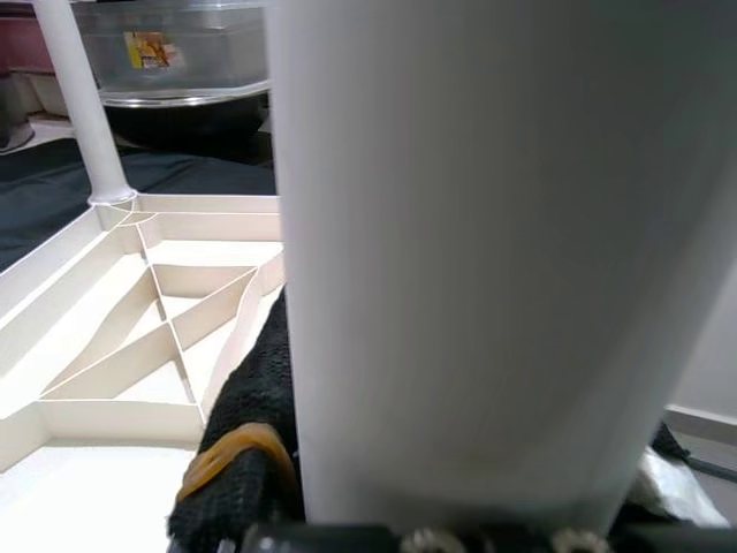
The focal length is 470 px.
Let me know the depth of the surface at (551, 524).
0.067 metres
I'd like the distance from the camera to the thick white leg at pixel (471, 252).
0.051 metres
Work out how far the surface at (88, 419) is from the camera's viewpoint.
0.264 metres
